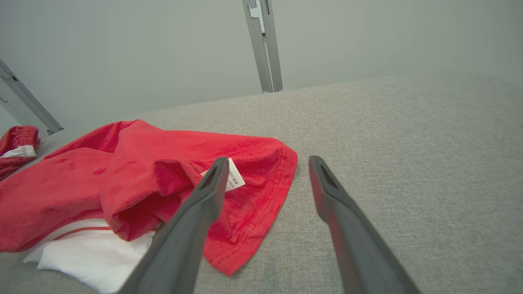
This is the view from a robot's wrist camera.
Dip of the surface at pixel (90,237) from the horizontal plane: 24°
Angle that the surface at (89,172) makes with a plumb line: 85°
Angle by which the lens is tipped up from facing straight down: 50°
